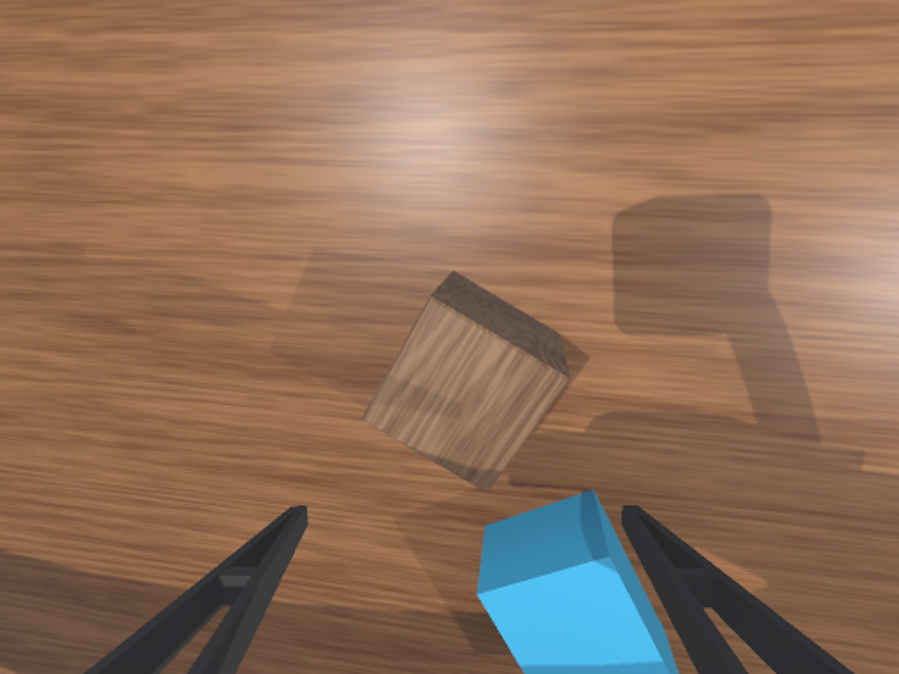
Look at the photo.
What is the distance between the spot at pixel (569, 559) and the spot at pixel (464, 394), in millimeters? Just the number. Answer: 82
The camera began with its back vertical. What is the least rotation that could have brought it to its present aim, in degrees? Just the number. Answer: 71
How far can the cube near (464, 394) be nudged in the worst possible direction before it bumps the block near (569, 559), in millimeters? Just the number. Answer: 46
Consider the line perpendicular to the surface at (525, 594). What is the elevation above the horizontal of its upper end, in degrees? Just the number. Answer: 90
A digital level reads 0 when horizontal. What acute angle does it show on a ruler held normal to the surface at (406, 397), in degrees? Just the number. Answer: 90
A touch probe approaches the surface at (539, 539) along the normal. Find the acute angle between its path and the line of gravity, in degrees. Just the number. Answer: 90
